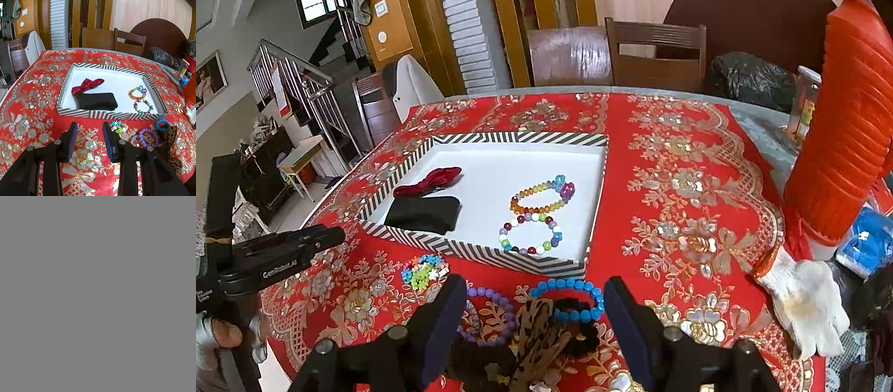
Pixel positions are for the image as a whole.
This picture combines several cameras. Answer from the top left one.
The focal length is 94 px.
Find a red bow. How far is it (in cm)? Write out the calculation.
Pixel: (87, 86)
Edge pixels: (71, 90), (101, 78)
Apparent size = √((101 - 71)² + (90 - 78)²) = 32 px
True size ≈ 10.6 cm
Depth = focal length × true size / apparent size = 94 × 10.6 / 32 = 31.1 cm
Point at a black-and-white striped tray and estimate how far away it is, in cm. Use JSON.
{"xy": [111, 115], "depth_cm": 22.0}
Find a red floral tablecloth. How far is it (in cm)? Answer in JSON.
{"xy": [29, 105], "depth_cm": 25.2}
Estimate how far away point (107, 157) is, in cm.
17.4
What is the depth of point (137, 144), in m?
0.19
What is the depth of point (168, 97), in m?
0.32
